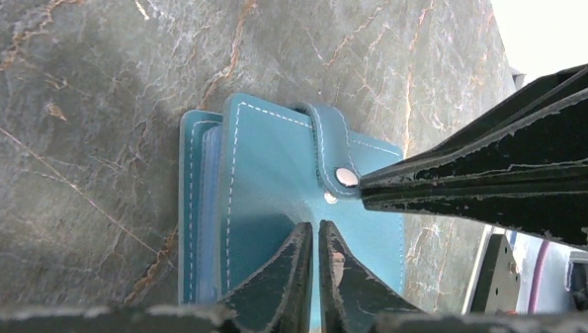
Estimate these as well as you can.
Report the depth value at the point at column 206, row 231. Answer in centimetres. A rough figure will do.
13 cm.
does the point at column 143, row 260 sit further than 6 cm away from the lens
Yes.
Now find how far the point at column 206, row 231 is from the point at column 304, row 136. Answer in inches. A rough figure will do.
2 in.
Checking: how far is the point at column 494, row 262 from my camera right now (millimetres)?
325 mm.
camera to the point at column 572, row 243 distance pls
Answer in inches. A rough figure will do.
4 in.
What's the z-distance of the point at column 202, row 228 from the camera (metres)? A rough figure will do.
0.13 m.
